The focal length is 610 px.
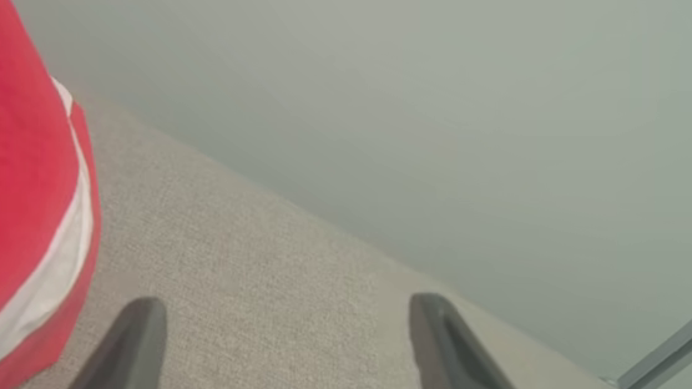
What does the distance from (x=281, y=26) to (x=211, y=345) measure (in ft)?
1.496

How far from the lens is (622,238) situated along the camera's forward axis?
0.771m

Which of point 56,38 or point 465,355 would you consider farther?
point 56,38

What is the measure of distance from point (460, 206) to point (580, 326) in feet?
0.828

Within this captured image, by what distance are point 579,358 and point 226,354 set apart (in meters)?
0.717

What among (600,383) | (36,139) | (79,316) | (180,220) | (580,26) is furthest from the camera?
(580,26)

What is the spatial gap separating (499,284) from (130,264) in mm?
610

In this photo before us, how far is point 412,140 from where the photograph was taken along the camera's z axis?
0.711 m

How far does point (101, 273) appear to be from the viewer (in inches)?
10.40

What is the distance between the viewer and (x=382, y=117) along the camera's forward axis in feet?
2.296

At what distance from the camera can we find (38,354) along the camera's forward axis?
0.632ft

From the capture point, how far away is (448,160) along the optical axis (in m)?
0.723

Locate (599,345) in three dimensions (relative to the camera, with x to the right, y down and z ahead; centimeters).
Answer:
(34.3, 20.8, 85.0)

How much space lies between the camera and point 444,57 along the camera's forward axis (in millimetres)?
666

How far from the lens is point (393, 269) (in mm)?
460

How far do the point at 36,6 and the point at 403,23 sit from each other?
0.390 metres

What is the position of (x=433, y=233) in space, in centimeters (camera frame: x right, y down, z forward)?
(10.7, 5.0, 76.9)

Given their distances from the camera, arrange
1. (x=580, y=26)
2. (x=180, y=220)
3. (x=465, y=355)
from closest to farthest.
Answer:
(x=465, y=355) → (x=180, y=220) → (x=580, y=26)

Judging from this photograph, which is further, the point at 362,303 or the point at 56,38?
the point at 56,38

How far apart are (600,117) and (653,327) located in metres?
0.322

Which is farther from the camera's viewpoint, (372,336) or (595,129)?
(595,129)

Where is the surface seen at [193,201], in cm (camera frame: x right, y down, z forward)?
(-9.1, 0.5, 36.3)

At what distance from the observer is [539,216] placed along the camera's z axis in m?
0.755
